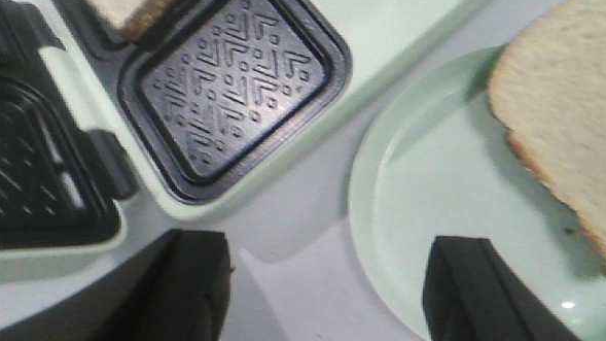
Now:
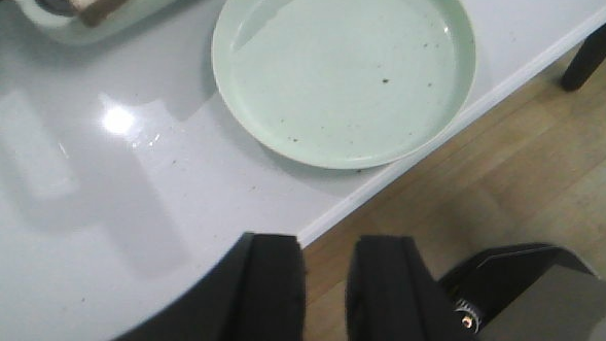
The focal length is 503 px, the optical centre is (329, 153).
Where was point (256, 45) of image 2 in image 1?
[398, 189]
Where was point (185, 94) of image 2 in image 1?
[324, 248]
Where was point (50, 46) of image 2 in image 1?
hidden
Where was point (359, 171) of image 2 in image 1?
out of view
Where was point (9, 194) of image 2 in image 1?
out of view
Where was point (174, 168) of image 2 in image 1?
[319, 340]
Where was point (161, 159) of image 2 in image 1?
[304, 328]
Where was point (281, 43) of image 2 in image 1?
[427, 185]
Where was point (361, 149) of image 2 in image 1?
hidden
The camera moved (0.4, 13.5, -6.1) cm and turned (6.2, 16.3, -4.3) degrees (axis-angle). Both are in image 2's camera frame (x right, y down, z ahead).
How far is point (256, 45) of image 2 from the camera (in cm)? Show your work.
Same point in image 1: (398, 189)
Lens distortion: small
With the camera's turn undone = (398, 189) rotated by (-6.2, -16.3, 4.3) degrees = (249, 245)
Disparity in y = 245 − 45 = 200 px
Pixels from centre = 245 − 153 = 92 px
Depth = (focal length × move down − pixels from centre × move ahead) / disparity = (503 × 13.5 − 92 × (-6.1)) / 200 = (6790.5 − (-561.2)) / 200 = 7351.7 / 200 = 36.8 cm
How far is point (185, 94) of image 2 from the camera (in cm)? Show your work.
Same point in image 1: (324, 248)
Lens distortion: small
With the camera's turn undone = (324, 248) rotated by (-6.2, -16.3, 4.3) degrees = (164, 306)
Disparity in y = 306 − 94 = 212 px
Pixels from centre = 306 − 153 = 153 px
Depth = (focal length × move down − pixels from centre × move ahead) / disparity = (503 × 13.5 − 153 × (-6.1)) / 212 = (6790.5 − (-933.3)) / 212 = 7723.8 / 212 = 36.4 cm
